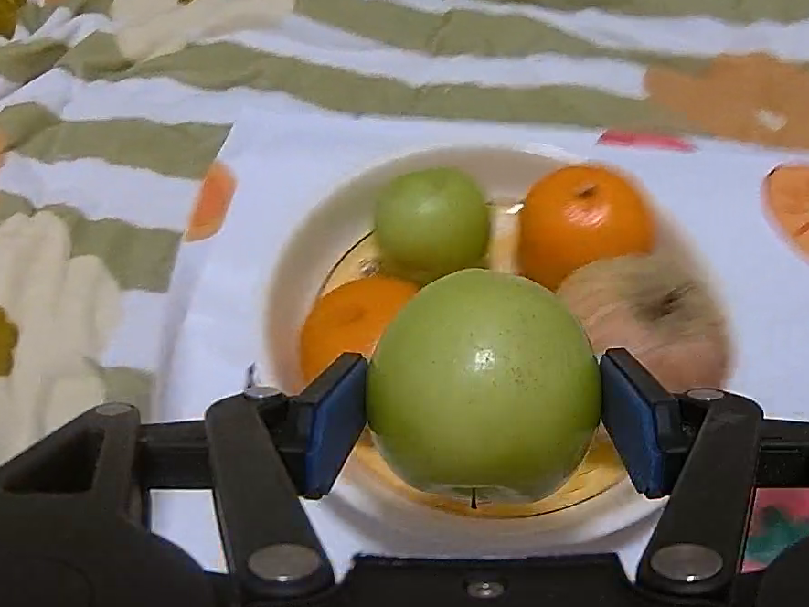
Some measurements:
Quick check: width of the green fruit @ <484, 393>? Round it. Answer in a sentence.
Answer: I'd put it at 5 cm.
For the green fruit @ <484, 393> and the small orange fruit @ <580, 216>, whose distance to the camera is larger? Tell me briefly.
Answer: The small orange fruit, by depth.
